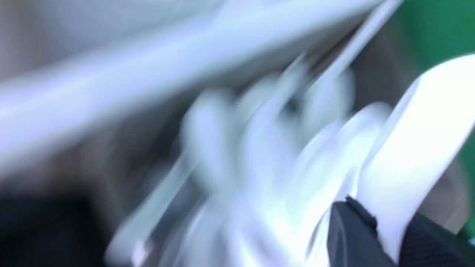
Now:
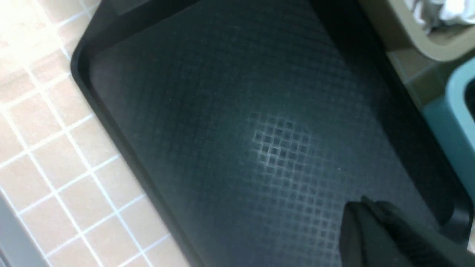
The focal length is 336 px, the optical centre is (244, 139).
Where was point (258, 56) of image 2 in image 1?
out of view
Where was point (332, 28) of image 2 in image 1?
out of view
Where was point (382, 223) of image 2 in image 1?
on the gripper
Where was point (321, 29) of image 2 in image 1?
out of view
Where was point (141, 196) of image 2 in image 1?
out of view
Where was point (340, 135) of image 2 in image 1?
out of view
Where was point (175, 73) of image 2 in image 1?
out of view
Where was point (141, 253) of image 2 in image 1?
out of view
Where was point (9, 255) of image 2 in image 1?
out of view
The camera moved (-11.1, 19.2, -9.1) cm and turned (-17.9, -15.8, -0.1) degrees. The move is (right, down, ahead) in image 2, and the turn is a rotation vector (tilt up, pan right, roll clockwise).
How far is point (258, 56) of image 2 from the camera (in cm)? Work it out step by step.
In image 1: out of view, so can't triangulate
Estimated depth ≈ 37.5 cm
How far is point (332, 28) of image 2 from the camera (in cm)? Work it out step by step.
In image 1: out of view, so can't triangulate
Estimated depth ≈ 39.0 cm
